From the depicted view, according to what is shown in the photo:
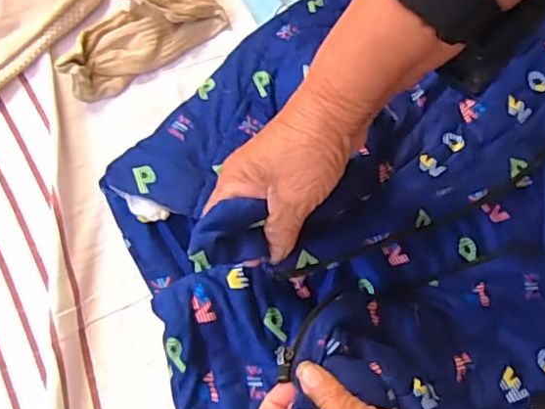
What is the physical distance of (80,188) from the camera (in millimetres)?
429

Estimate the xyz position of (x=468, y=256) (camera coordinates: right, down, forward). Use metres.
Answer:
(0.138, 0.037, 0.421)

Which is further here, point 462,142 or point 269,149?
point 462,142

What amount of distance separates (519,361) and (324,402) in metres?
0.159

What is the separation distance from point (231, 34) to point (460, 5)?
239mm

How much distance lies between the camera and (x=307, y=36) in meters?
0.428

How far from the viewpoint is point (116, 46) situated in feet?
1.454

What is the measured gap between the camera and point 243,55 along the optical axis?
1.413ft

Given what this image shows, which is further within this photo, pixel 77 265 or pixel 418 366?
pixel 77 265

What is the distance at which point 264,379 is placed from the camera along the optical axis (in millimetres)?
397

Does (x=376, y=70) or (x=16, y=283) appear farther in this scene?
(x=16, y=283)

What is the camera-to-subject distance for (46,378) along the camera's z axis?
39.0 cm

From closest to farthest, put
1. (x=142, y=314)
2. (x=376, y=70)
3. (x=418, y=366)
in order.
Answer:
(x=376, y=70)
(x=418, y=366)
(x=142, y=314)

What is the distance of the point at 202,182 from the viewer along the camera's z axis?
40.1 centimetres

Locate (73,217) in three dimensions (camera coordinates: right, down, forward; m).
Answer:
(-0.143, 0.010, 0.421)

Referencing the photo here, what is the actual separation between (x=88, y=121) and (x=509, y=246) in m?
0.321

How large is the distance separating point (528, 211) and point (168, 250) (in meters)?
0.261

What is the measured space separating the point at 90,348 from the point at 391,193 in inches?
9.16

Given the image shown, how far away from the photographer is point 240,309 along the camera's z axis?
385 mm

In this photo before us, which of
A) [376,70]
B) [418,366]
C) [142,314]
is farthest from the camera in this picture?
[142,314]

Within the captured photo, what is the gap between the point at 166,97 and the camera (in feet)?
1.509

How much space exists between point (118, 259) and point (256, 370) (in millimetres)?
127

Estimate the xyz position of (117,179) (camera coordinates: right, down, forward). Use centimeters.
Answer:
(-10.9, -1.7, 41.0)
